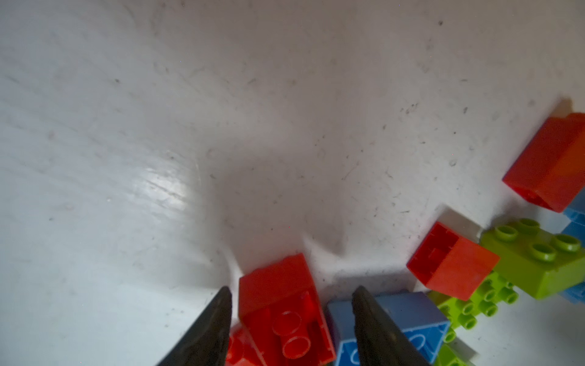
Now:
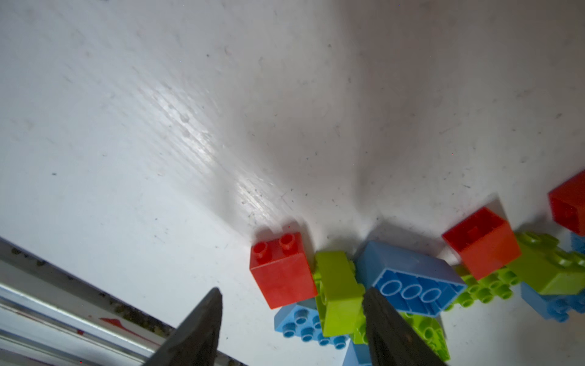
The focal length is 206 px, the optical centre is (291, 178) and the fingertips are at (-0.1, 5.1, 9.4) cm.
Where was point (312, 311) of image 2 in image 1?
out of view
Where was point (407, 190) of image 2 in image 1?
[340, 242]
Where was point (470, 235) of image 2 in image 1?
[432, 260]
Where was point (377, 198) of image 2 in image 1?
[312, 262]
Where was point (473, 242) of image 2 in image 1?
[436, 269]
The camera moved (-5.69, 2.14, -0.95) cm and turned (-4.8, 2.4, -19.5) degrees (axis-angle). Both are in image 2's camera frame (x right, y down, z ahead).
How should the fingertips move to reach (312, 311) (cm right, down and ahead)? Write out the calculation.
Match in image 1: out of view, so can't triangulate
Depth ≈ 14.5 cm
Right of the camera ≈ 1.5 cm
Down from the camera ≈ 8.7 cm
From the fingertips = (right, down, depth) - fingertips = (1.5, 8.7, 14.5) - (-0.1, 5.1, 9.4) = (1.6, 3.6, 5.1) cm
Is that point where the fingertips would close? no
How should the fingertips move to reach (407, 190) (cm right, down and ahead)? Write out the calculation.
Match in image 1: (340, 242)
Lens distortion: small
With the camera's turn undone = (340, 242) rotated by (4.8, -2.4, 19.5) degrees = (310, 234)
Shift in x = 310 - 407 = -97 px
Pixels from centre = 310 - 291 = 19 px
Depth = (focal length * move right - pixels from centre * move ahead) / shift = (206 * (-5.69) - 19 * (-0.95)) / (-97) = (-1172.14 - (-18.05)) / (-97) = -1154.09 / (-97) = 11.9 cm
Right of the camera = (x - centre x) * depth / focal length = (407 - 291) * 11.9 / 206 = 6.7 cm
Down from the camera = (y - centre y) * depth / focal length = (190 - 178) * 11.9 / 206 = 0.7 cm
From the fingertips = (right, down, depth) - fingertips = (6.7, 0.7, 11.9) - (-0.1, 5.1, 9.4) = (6.8, -4.4, 2.5) cm
Is that point where the fingertips would close? no
